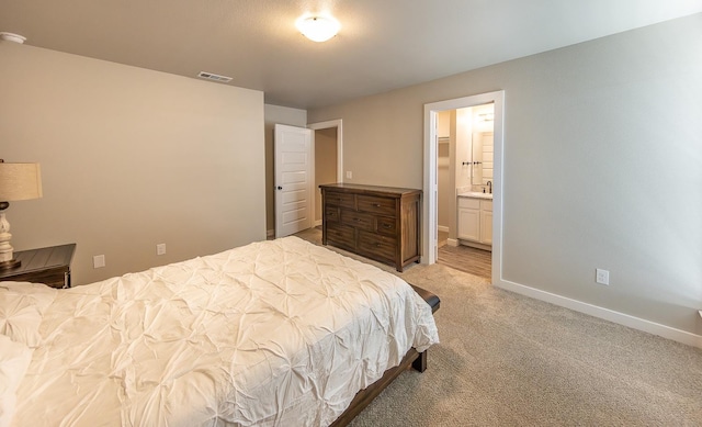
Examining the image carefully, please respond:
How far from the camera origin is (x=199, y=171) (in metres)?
3.71

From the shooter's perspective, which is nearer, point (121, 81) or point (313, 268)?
point (313, 268)

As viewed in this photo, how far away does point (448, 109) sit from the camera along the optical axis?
138 inches

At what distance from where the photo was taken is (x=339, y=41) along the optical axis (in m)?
2.50

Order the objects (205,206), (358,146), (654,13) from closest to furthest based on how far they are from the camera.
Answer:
(654,13)
(205,206)
(358,146)

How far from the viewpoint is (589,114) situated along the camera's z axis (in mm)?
2549

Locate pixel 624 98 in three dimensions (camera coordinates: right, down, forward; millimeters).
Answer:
(2216, -933, 2383)

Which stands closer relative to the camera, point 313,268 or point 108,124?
point 313,268

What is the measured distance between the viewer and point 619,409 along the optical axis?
5.34 feet

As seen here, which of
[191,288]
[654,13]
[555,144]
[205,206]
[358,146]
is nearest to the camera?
[191,288]

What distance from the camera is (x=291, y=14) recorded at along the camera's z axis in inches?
81.7

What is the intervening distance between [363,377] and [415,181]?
114 inches

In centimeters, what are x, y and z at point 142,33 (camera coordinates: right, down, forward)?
(-168, -145, 237)

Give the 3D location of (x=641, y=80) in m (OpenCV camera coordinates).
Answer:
(2.28, -1.04, 2.31)

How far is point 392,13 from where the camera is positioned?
2.06 metres

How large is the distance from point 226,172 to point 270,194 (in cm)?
133

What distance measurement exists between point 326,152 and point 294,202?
1615 mm

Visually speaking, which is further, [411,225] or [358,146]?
[358,146]

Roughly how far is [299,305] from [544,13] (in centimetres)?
255

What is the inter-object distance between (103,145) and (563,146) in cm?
450

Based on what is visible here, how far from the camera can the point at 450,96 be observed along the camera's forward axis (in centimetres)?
345

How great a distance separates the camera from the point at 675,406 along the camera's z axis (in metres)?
1.65

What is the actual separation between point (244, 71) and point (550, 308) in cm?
399
